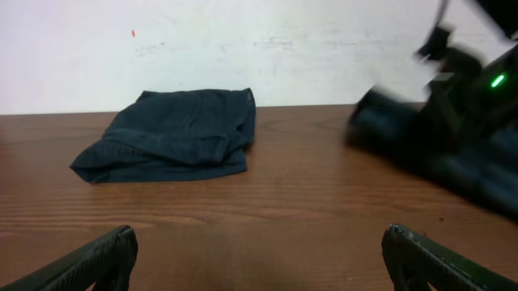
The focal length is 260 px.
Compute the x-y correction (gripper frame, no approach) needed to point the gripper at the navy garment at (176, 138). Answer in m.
0.121 m to the left and 0.085 m down
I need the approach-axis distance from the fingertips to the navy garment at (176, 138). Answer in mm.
275 mm
